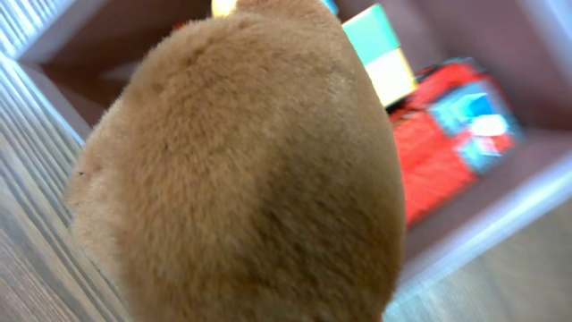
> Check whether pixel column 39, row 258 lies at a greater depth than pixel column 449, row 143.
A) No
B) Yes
B
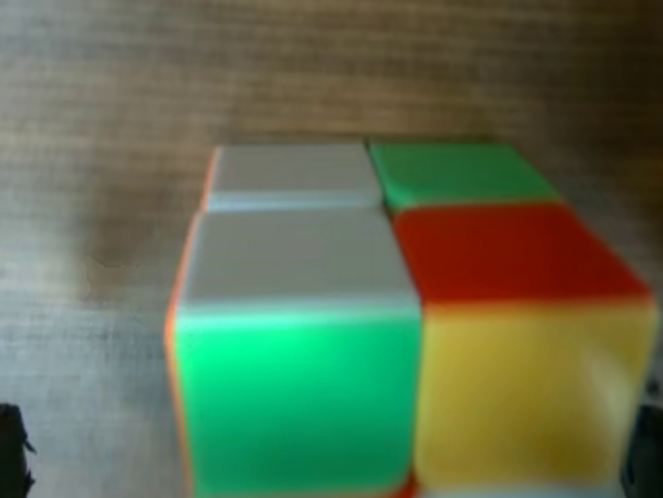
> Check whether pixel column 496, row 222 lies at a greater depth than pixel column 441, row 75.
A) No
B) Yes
A
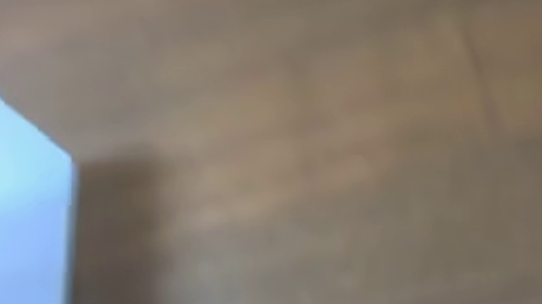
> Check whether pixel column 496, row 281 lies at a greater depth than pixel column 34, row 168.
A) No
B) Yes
A
